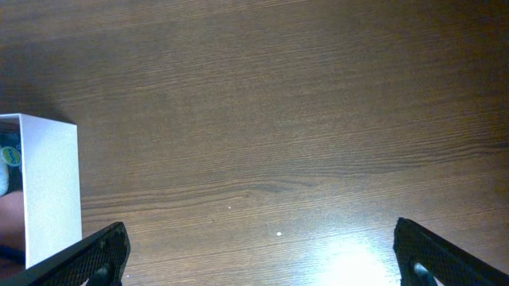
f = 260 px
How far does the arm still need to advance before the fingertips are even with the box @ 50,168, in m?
about 0.194m
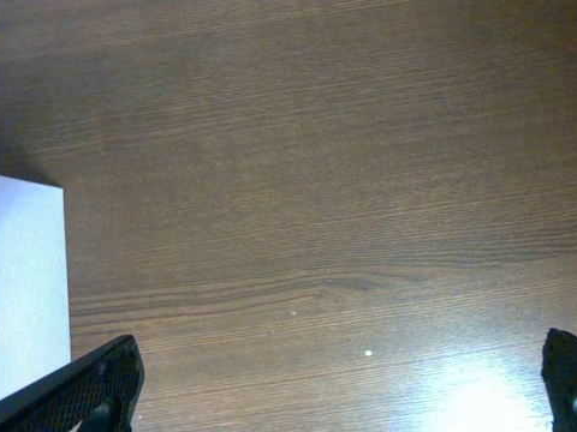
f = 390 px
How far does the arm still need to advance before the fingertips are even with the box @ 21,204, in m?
about 0.214m
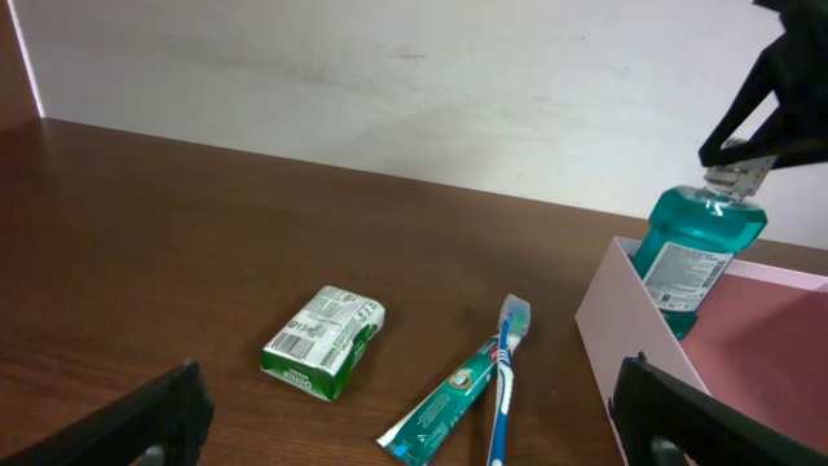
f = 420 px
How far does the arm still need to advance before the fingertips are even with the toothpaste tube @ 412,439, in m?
about 0.104m
